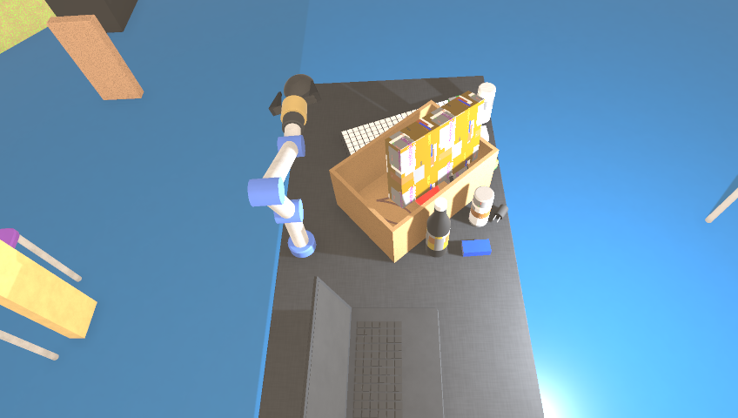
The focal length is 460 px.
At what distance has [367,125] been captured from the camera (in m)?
1.525

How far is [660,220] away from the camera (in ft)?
7.247

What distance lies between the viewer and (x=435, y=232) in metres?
1.157

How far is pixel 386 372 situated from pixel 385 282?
23.6cm

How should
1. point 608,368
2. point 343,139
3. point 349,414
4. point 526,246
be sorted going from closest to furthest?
point 349,414 → point 343,139 → point 608,368 → point 526,246

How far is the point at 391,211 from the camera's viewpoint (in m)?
1.356

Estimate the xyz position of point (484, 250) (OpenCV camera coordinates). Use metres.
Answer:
(0.312, 0.112, 1.245)

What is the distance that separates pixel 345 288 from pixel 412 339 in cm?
22.5

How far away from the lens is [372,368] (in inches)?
43.63

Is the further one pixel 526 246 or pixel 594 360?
pixel 526 246

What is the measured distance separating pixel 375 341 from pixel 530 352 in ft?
1.234

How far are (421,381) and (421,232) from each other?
15.11 inches

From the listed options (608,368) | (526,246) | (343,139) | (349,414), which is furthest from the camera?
(526,246)

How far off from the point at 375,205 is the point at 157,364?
4.367ft

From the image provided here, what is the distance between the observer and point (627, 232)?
2190mm

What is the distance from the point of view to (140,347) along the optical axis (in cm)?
206.0

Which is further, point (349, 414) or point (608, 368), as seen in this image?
point (608, 368)

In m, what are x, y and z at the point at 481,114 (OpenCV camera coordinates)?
(0.287, -0.240, 1.171)

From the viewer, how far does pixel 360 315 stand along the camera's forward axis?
118.2cm

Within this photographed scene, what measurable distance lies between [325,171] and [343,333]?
543mm

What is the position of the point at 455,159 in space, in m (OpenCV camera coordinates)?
(0.228, -0.129, 1.212)

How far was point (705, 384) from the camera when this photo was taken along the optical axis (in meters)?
1.812

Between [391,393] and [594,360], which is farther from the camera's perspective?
[594,360]
